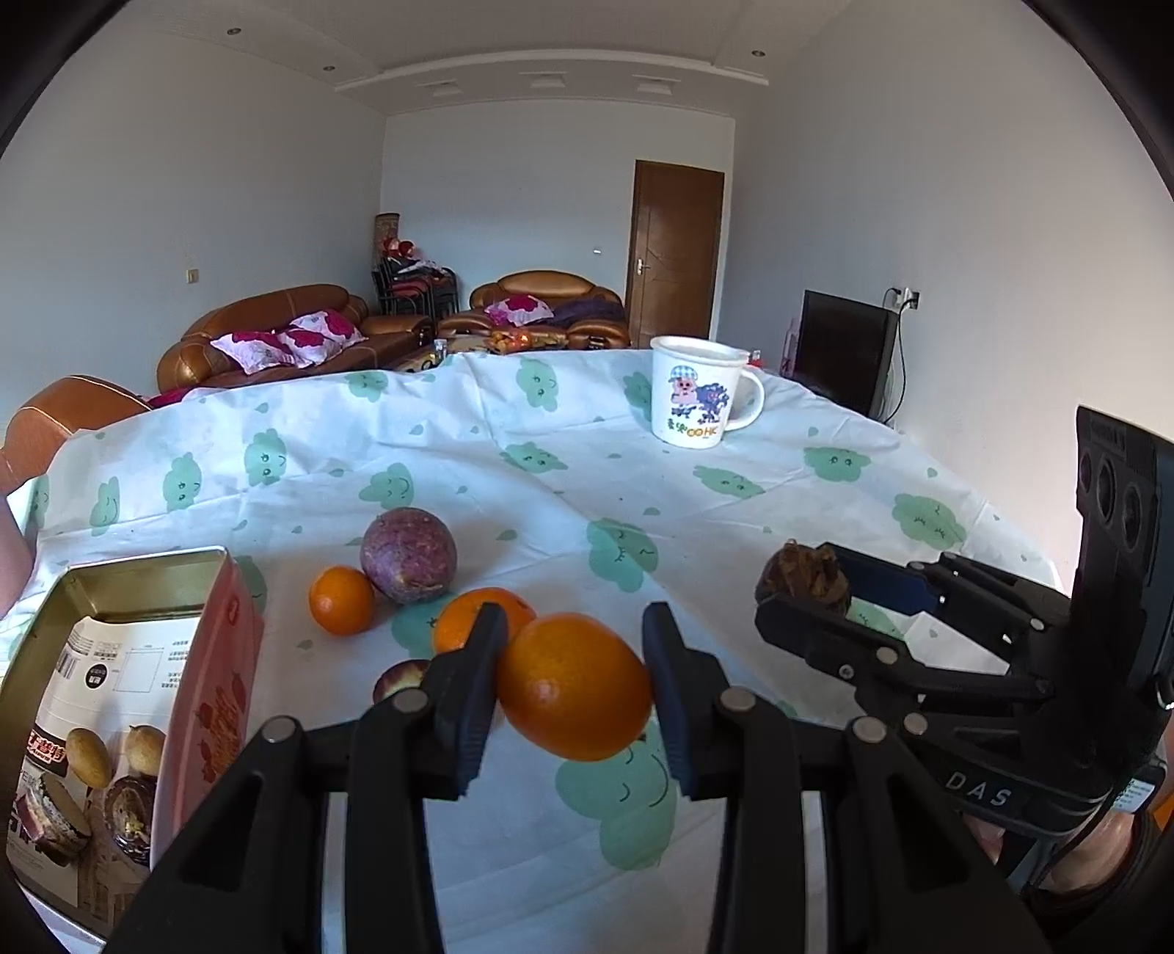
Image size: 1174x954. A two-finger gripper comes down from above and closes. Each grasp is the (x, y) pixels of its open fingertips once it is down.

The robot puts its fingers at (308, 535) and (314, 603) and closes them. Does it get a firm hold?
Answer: No

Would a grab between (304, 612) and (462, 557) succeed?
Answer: Yes

